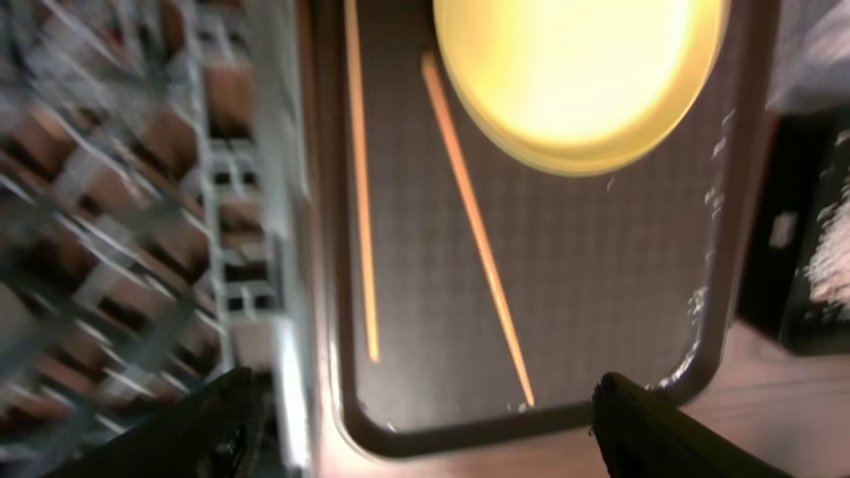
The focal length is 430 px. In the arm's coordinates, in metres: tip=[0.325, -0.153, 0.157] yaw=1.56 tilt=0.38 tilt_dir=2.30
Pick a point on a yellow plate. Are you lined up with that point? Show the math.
Yellow plate: at (579, 72)
Where the gripper would land: (346, 242)
Error right in the picture: about 0.144 m
Error up in the picture: about 0.102 m
Picture right, in the arm's axes = (cos(yaw), sin(yaw)) = (cos(1.56), sin(1.56)) = (0.011, 1.000)
Picture up, in the arm's axes = (-sin(yaw), cos(yaw)) = (-1.000, 0.011)
Move = error right * picture right + error up * picture up = 0.144 * (0.011, 1.000) + 0.102 * (-1.000, 0.011) = (-0.100, 0.145) m
New position = tip + move = (0.325, -0.153) + (-0.100, 0.145) = (0.225, -0.008) m
Length of the move = sqrt((-0.100)^2 + 0.145^2) = 0.176 m
Lined up (within 0.02 m)? 0.176 >= 0.02, so no
